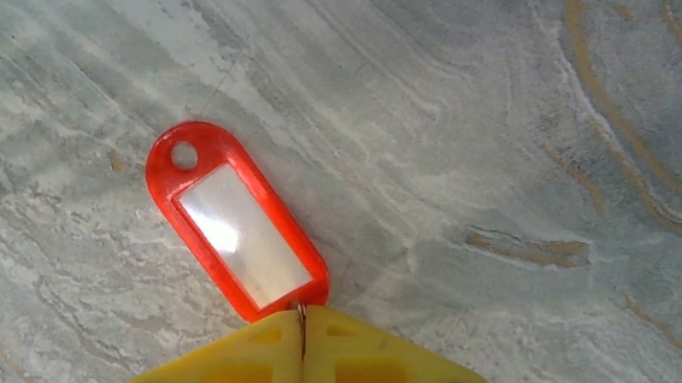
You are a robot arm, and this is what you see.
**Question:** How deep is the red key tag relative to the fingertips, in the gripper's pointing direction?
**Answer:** about 1.5 cm

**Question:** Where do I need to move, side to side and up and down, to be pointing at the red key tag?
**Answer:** left: 1.8 cm; up: 2.3 cm

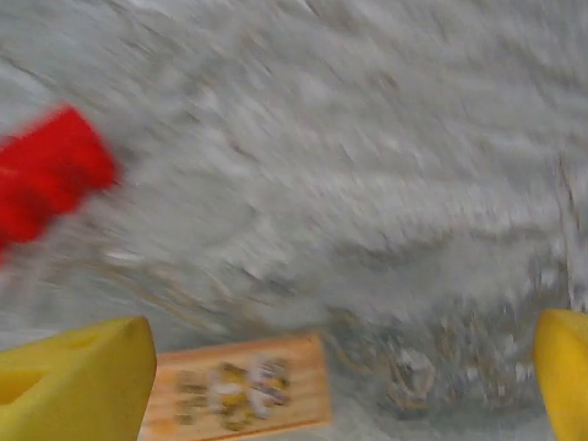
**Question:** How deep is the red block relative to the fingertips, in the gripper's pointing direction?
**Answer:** about 7.1 cm

